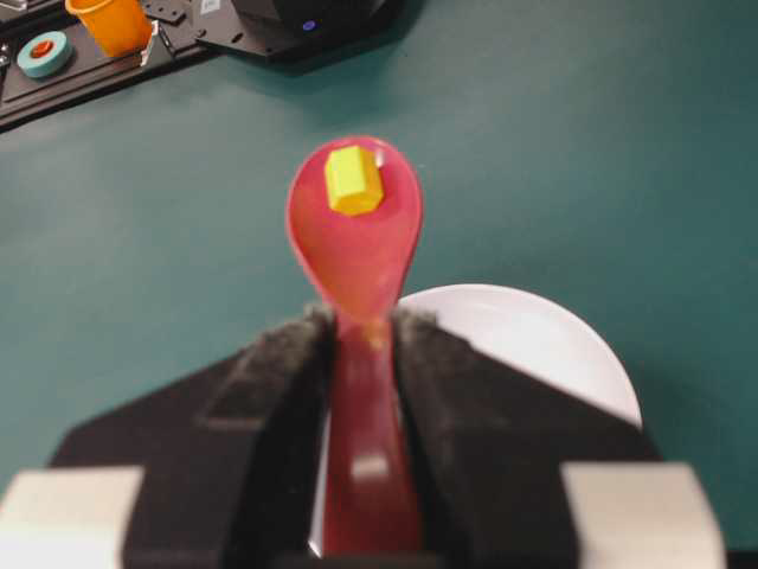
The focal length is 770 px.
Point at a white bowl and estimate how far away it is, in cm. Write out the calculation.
Location: (533, 344)
Edges: (434, 288), (630, 380)
Size in pixels = √((630 − 434)² + (380 − 288)²) = 217 px
Actual size ≈ 10.0 cm
Distance = focal length × actual size ÷ size in pixels = 770 × 10.0 ÷ 217 = 35.5 cm
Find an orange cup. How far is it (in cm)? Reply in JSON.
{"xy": [110, 24], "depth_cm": 65.6}
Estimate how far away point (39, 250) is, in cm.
56.6
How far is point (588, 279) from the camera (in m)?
0.430
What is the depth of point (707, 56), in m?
0.504
